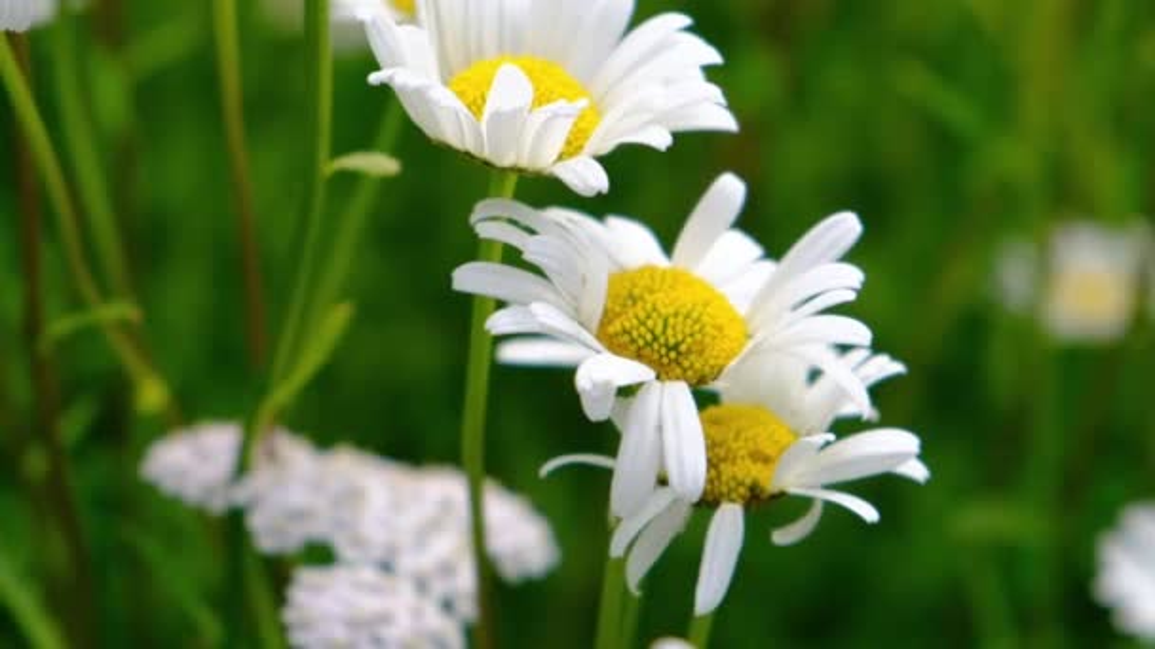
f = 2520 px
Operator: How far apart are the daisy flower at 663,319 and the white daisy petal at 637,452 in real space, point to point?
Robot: 2.1 cm.
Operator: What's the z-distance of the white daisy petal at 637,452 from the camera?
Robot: 26.2 cm.
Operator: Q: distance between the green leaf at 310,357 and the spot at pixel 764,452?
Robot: 6.1 cm.
